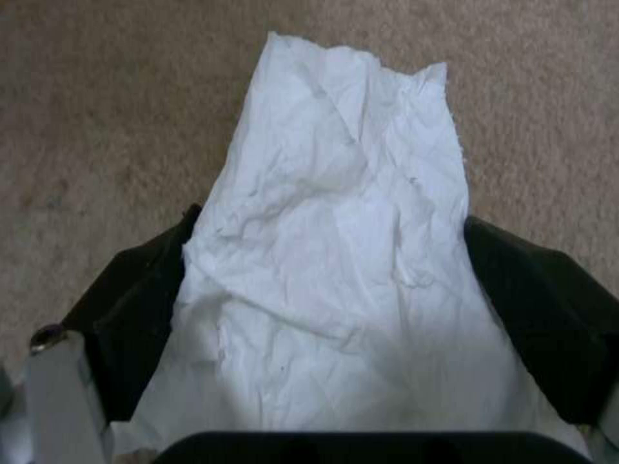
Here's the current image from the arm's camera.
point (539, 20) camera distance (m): 0.165
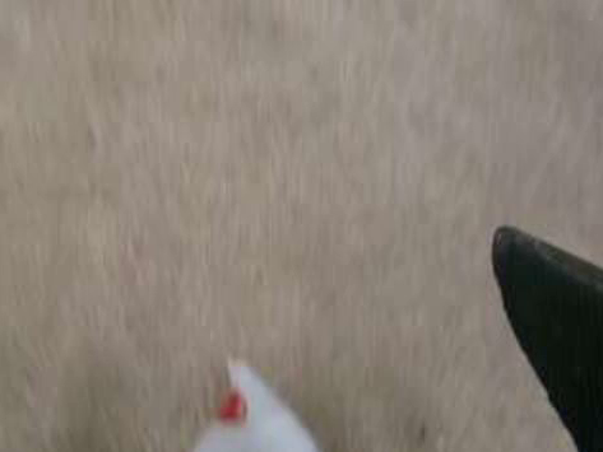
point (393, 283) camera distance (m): 0.231
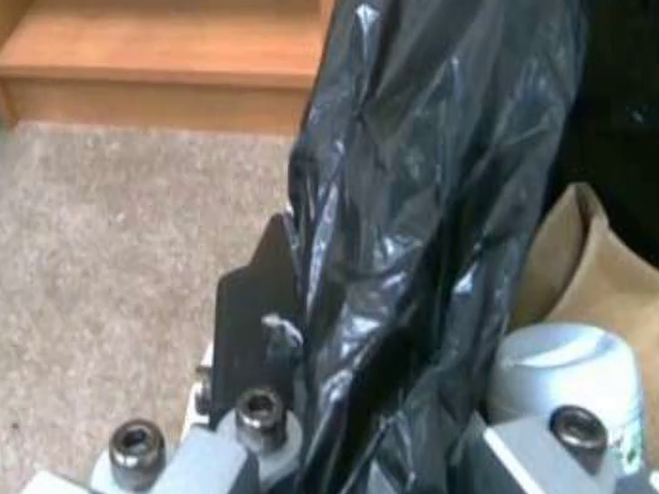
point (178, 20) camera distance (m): 0.674
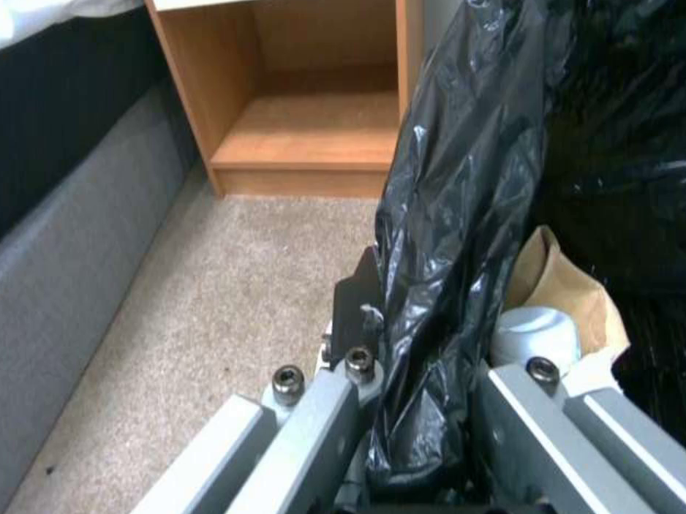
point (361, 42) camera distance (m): 0.812
